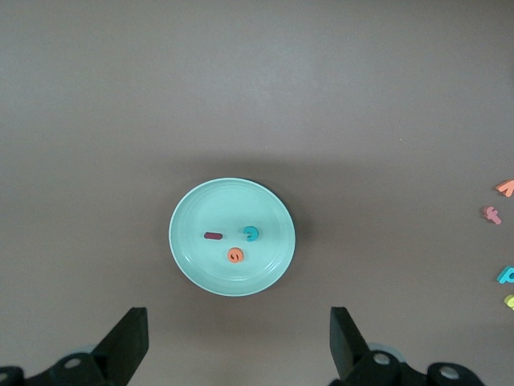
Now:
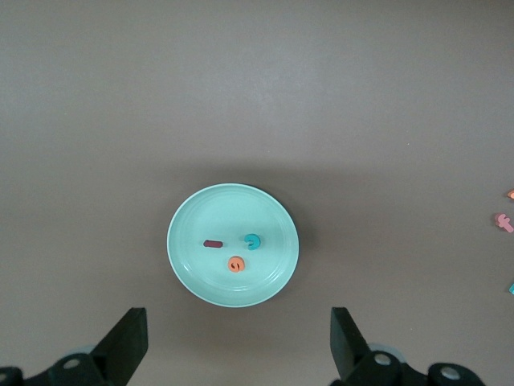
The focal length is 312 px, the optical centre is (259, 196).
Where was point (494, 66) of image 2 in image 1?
[483, 64]
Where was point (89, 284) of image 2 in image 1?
[94, 274]
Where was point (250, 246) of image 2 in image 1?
[248, 238]
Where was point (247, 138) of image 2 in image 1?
[245, 134]
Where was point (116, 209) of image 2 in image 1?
[119, 203]
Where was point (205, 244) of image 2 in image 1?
[205, 236]
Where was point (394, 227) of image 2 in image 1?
[387, 219]
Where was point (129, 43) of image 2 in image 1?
[131, 42]
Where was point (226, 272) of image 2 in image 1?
[225, 262]
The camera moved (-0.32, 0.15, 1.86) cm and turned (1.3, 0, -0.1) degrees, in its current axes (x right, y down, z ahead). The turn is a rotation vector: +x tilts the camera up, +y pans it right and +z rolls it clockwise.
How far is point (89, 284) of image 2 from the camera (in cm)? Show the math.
In image 1: (94, 274)
Lens distortion: small
With the camera's turn undone = (94, 274) rotated by (-1.3, 0, 0.1) degrees = (93, 281)
Parallax in x = 93 - 89 = 4 px, too small to triangulate
Depth by eye: about 51.8 cm
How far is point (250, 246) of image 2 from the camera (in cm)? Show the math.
In image 1: (248, 238)
Lens distortion: small
With the camera's turn undone = (248, 238) rotated by (-1.3, 0, 0.1) degrees = (248, 245)
Parallax in x = 248 - 250 = -2 px, too small to triangulate
Depth by eye: about 47.8 cm
